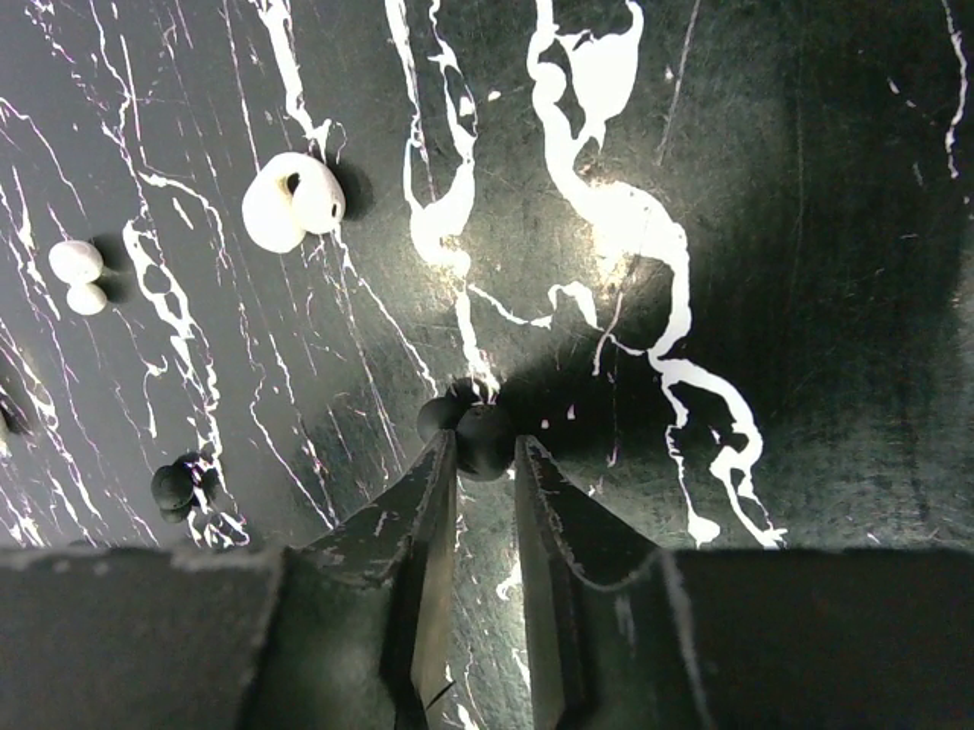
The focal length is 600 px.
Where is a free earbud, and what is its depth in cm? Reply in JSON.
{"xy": [296, 198], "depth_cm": 14.6}
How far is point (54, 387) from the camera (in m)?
0.293
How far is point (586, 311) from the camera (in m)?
0.129
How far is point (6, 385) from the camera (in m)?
0.326
